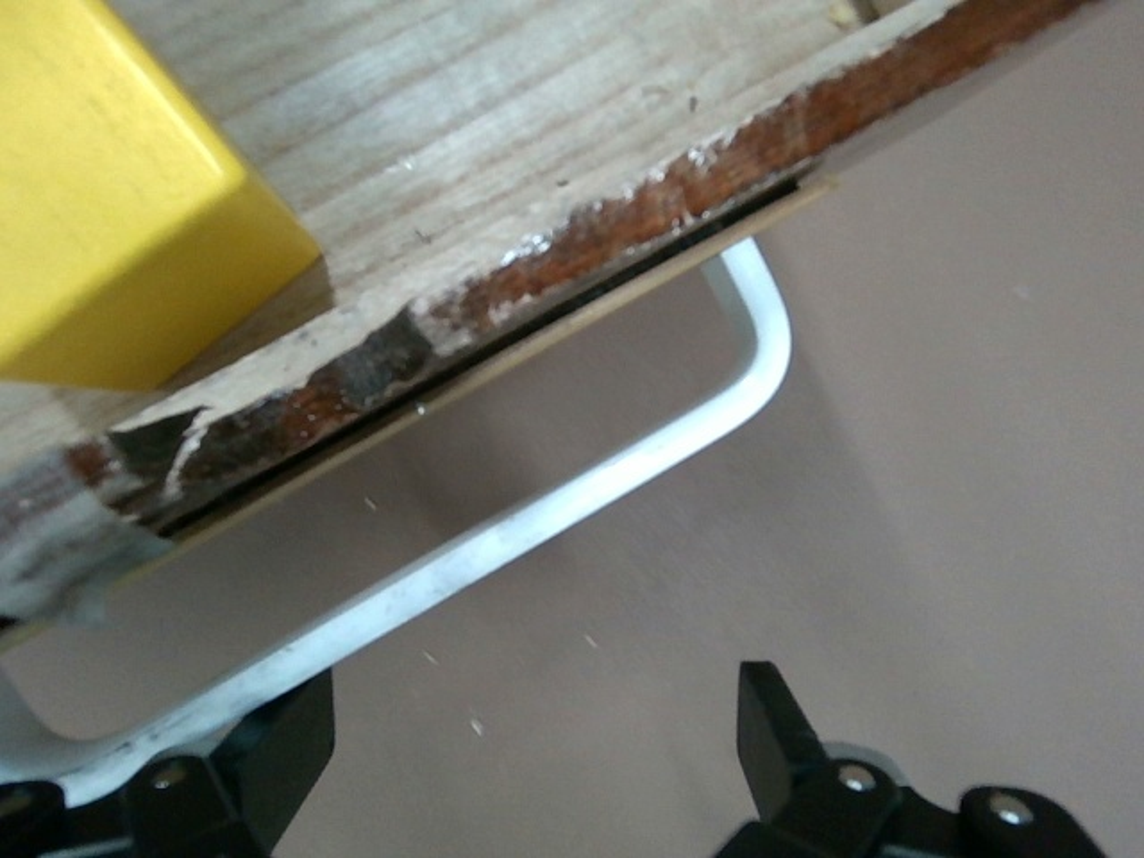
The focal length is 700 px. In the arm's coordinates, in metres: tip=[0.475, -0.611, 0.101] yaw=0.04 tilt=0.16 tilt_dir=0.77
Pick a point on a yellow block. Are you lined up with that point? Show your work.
Yellow block: at (145, 240)
Spot straight below the gripper: (519, 599)
Error right in the picture: about -0.056 m
Error up in the picture: about 0.090 m
Picture right, in the arm's axes = (cos(yaw), sin(yaw)) = (cos(0.04), sin(0.04)) = (0.999, 0.040)
Picture up, in the arm's axes = (-sin(yaw), cos(yaw)) = (-0.040, 0.999)
Move = error right * picture right + error up * picture up = -0.056 * (0.999, 0.040) + 0.090 * (-0.040, 0.999) = (-0.060, 0.088) m
Goal = tip + move = (0.475, -0.611) + (-0.060, 0.088) = (0.415, -0.523) m
Length of the move = sqrt((-0.060)^2 + 0.088^2) = 0.107 m
Lined up (within 0.02 m)? 0.107 >= 0.02, so no
